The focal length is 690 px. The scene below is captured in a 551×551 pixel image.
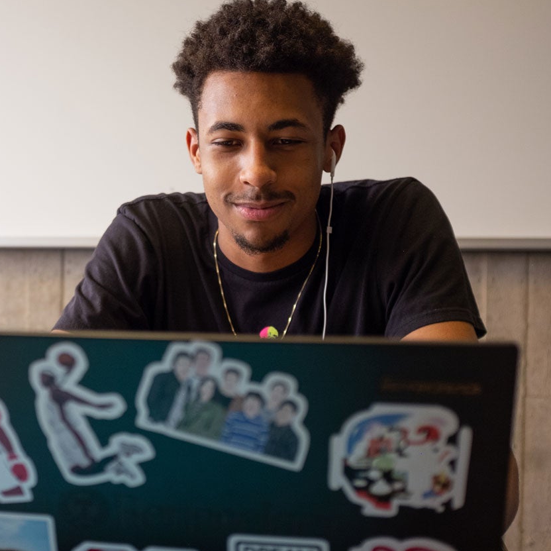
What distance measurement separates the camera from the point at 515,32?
5.76ft

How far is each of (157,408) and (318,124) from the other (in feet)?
2.67

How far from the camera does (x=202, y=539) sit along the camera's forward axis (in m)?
0.47

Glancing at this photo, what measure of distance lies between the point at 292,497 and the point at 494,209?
1.49 metres

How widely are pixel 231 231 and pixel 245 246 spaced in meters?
0.03

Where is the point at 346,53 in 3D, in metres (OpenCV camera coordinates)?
(0.13, -0.40, 1.27)

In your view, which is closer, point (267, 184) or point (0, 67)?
point (267, 184)

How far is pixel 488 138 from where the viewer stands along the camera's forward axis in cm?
178

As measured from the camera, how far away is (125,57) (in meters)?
1.93

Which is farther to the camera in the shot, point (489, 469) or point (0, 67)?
point (0, 67)

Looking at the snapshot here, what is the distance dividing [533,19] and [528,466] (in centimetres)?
115

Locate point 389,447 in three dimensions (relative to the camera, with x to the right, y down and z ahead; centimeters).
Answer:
(7, 11, 44)

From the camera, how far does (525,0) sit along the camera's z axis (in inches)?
68.8

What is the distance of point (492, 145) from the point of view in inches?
70.2

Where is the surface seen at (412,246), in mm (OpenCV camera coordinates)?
(229, -49, 1158)

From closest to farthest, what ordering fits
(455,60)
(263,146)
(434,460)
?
(434,460)
(263,146)
(455,60)

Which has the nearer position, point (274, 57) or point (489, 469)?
point (489, 469)

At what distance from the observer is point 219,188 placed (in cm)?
115

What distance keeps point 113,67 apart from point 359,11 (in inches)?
27.1

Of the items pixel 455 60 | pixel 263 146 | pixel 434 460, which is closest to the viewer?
pixel 434 460

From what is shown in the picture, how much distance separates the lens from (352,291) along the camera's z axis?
1.18 m

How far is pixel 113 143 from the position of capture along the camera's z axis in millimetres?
1942

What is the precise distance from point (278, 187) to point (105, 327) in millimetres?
361
